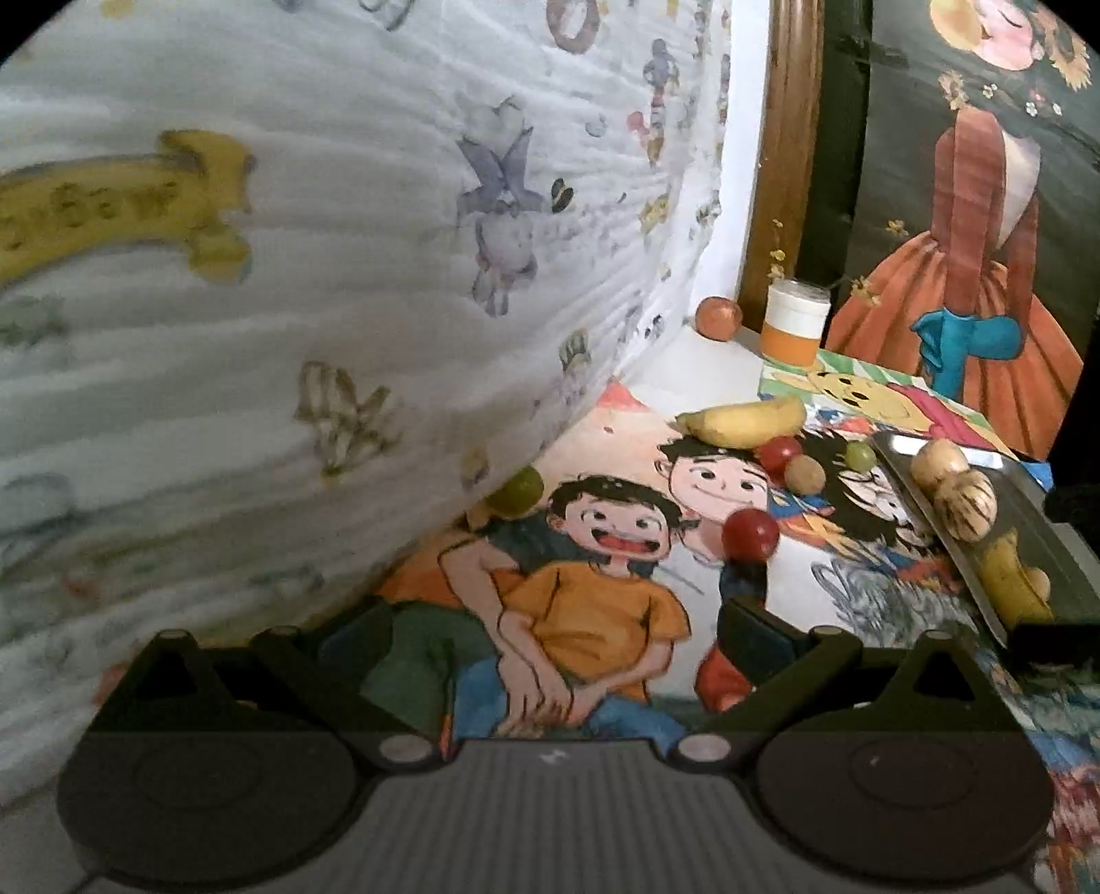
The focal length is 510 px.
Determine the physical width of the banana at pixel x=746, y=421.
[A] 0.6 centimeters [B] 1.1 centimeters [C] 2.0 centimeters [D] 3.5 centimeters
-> D
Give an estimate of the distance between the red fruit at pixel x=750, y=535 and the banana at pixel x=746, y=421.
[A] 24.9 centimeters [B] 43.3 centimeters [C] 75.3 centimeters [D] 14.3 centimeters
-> D
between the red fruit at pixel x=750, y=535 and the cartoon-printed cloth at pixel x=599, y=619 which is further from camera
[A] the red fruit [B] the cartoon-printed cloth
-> A
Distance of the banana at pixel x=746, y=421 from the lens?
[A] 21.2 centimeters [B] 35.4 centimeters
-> B
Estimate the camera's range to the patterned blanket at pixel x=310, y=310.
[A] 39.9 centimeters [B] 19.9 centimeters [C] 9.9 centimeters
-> C
